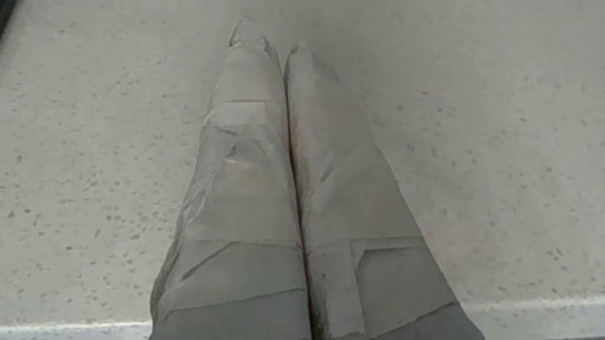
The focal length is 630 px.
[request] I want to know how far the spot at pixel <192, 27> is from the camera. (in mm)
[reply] About 436 mm.
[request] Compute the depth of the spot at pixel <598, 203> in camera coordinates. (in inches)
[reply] It's about 13.8 in away.
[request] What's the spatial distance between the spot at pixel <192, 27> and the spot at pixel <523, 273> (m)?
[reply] ~0.266 m
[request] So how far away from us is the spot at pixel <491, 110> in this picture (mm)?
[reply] Depth: 391 mm.
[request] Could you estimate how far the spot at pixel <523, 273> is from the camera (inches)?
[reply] Maybe 12.6 in.
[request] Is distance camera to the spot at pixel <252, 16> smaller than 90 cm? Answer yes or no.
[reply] yes
